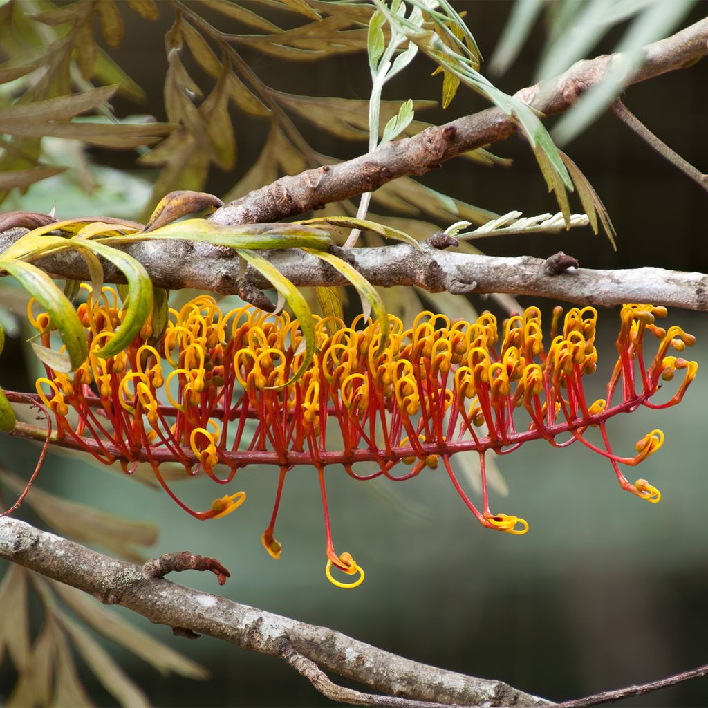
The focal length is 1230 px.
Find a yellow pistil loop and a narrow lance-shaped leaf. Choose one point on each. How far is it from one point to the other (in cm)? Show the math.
Yellow pistil loop: pixel (168, 386), depth ≈ 23.9 cm
Narrow lance-shaped leaf: pixel (236, 236), depth ≈ 21.7 cm
Offset across the image ≈ 3.1 cm
Depth offset = 23.9 − 21.7 = 2.2 cm
Total distance = √(offset across the image² + depth offset²) = √(3.1² + 2.2²) = 3.8 cm
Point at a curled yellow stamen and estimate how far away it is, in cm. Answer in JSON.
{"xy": [507, 524], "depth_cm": 23.9}
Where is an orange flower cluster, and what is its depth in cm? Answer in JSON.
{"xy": [352, 397], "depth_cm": 23.4}
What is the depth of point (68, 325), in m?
0.205
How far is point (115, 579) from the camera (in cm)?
25.4
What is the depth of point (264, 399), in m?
0.235
